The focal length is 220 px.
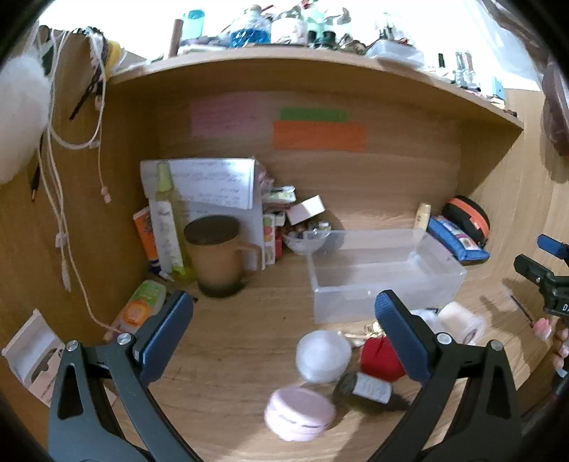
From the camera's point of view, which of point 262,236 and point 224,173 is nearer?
point 224,173

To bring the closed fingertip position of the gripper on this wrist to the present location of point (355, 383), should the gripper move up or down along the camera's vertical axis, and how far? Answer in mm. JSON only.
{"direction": "down", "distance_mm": 110}

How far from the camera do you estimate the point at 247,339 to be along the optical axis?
27.0 centimetres

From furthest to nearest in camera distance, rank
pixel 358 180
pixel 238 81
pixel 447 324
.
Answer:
pixel 358 180, pixel 238 81, pixel 447 324

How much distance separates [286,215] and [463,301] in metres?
0.402

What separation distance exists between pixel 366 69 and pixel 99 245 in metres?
0.426

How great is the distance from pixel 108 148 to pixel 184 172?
13.8cm

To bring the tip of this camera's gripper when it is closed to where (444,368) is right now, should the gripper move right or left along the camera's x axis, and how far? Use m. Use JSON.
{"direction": "right", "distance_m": 0.052}

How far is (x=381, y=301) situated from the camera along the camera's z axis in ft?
0.319

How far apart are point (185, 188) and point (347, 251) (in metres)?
0.319

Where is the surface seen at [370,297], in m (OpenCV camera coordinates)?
(0.118, 0.093, 0.273)

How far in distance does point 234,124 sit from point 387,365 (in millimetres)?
486

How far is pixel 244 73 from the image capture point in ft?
0.831

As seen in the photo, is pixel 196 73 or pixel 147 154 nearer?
pixel 196 73

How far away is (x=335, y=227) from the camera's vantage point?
1.730 ft

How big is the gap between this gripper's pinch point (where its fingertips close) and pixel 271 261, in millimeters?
302

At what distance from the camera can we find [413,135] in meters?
0.430

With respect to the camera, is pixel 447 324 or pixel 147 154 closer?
pixel 447 324

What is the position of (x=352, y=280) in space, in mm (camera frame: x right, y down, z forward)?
(126, 93, 383)

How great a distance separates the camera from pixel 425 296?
0.921ft

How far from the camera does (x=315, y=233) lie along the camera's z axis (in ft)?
1.319

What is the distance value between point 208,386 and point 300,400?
0.118 meters

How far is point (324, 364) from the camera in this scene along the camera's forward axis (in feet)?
0.673

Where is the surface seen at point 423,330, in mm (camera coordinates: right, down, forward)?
(56, 40, 68)

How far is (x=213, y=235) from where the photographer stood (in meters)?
0.309

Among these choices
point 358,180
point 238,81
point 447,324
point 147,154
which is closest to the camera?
point 447,324

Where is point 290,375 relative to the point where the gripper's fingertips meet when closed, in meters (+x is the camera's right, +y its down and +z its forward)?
(0.008, 0.139, 0.090)
